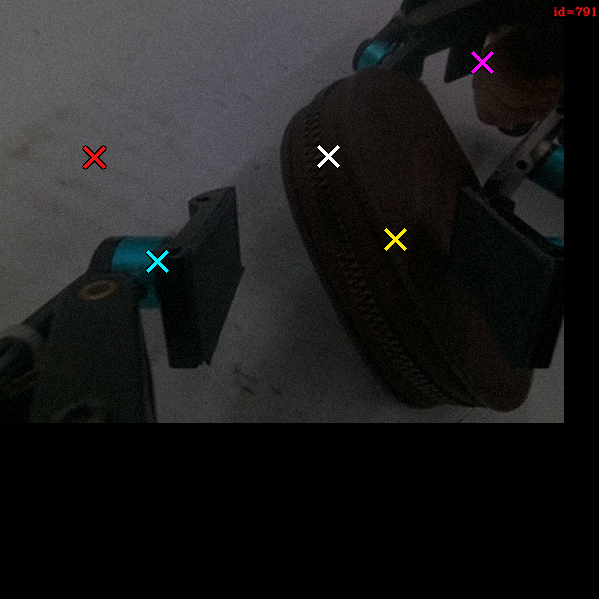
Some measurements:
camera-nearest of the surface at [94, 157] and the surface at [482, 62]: The surface at [94, 157].
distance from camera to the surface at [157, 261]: 72 millimetres.
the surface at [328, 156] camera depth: 91 millimetres.
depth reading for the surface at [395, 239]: 87 millimetres.
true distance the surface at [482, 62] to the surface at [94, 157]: 187 millimetres.
